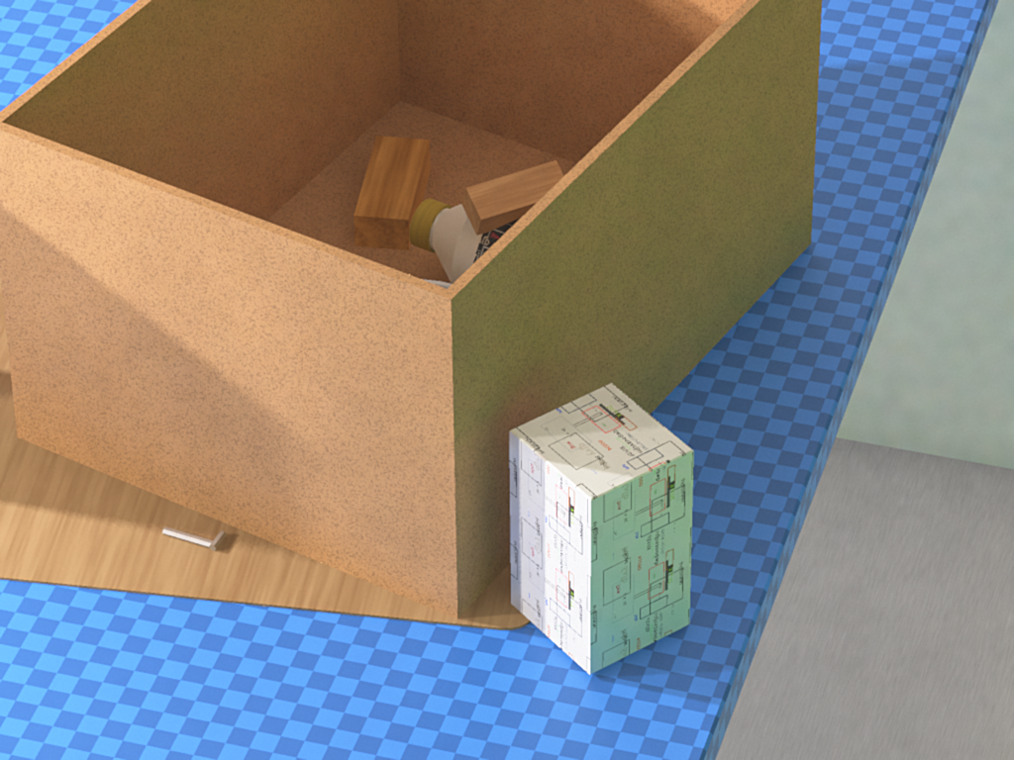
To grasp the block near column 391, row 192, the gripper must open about 4cm.
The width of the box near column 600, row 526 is 10cm.
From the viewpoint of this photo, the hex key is 238cm away.
